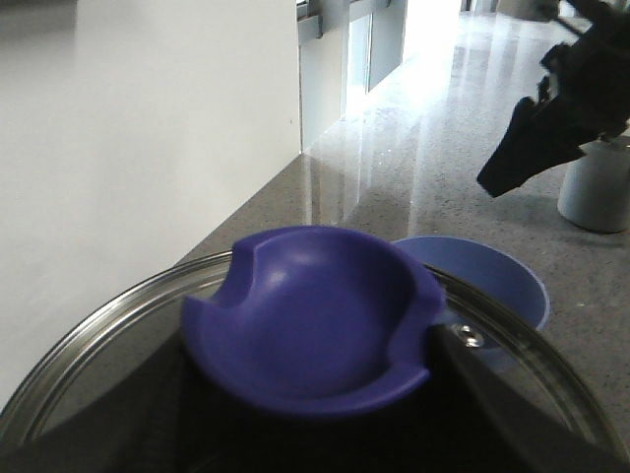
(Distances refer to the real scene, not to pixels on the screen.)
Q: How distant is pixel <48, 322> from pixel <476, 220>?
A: 18.9 inches.
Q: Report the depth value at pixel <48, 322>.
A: 15.3 inches.
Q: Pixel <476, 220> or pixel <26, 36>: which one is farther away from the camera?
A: Pixel <476, 220>.
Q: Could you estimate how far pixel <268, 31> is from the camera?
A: 24.4 inches.
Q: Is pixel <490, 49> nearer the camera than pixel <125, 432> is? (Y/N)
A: N.
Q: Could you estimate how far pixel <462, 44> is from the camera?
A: 59.9 inches.
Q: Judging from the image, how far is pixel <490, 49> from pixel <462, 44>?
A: 4.0 inches.
